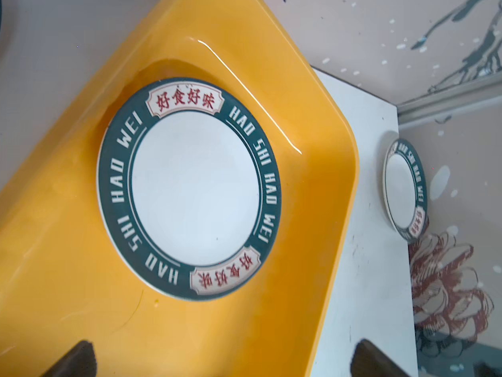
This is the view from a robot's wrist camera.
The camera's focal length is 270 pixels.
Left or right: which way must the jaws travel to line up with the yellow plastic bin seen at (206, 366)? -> Left
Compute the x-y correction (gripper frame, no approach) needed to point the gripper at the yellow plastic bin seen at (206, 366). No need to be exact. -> Left: 1 cm, down: 16 cm
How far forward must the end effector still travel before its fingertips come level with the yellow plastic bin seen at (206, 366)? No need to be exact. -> 10 cm
